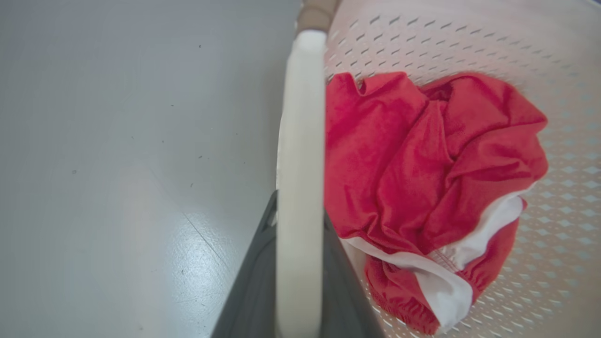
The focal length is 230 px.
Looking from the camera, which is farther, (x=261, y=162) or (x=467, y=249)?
(x=261, y=162)

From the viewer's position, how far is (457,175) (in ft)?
0.59

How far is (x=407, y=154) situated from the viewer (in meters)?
0.19

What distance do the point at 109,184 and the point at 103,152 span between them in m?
0.03

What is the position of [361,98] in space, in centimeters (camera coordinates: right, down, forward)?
(5.4, -5.6, 19.3)

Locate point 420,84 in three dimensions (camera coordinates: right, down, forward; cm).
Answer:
(11.0, -7.1, 19.9)

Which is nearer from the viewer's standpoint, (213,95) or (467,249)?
(467,249)

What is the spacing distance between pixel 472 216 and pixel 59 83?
0.37 metres

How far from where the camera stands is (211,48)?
0.23 metres

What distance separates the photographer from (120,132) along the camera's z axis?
0.695 ft

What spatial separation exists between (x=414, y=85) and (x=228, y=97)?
179mm

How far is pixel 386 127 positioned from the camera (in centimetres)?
19.7

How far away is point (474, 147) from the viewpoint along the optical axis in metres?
0.17

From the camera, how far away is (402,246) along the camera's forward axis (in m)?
0.18

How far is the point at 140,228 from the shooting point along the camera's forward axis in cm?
19.9

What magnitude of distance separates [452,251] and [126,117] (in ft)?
1.01

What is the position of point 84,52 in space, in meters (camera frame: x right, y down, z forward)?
(-0.201, -0.104, 0.202)

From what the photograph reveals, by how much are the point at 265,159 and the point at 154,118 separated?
116 mm

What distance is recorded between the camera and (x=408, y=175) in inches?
7.40
